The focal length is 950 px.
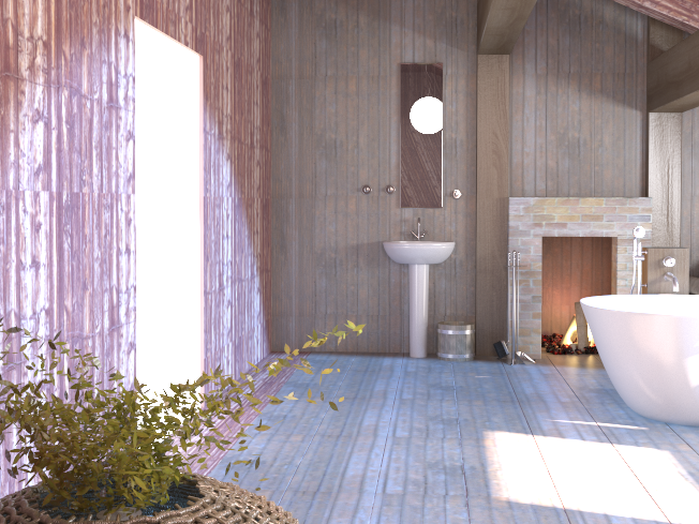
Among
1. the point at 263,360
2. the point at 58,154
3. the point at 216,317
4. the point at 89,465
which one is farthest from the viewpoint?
the point at 263,360

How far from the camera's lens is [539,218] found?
7614mm

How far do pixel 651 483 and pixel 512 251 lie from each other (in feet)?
11.1

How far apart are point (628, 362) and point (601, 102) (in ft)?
9.99

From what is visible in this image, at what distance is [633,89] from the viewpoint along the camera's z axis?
303 inches

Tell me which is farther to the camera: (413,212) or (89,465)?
(413,212)

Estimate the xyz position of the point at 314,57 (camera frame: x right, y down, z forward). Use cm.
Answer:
(-29, -171, 791)

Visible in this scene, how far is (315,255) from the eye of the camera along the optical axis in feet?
26.3

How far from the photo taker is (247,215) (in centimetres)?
706

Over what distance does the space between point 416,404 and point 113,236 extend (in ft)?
8.03

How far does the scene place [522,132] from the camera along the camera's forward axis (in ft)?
25.6

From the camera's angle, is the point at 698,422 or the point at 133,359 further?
the point at 698,422

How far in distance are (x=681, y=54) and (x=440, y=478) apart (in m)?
3.81

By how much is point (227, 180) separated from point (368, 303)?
205 centimetres

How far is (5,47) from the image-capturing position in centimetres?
320

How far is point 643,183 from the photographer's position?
773 cm

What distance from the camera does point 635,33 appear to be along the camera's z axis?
7.67 meters

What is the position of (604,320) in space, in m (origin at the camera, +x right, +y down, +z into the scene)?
(1.44, 0.33, 5.41)

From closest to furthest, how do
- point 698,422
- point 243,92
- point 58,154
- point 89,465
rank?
point 89,465, point 58,154, point 698,422, point 243,92

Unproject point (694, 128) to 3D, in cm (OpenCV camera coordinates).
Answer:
(278, -108, 767)

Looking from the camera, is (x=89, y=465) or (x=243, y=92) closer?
(x=89, y=465)

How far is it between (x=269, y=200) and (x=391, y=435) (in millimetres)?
3263

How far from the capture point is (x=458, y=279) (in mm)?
7908
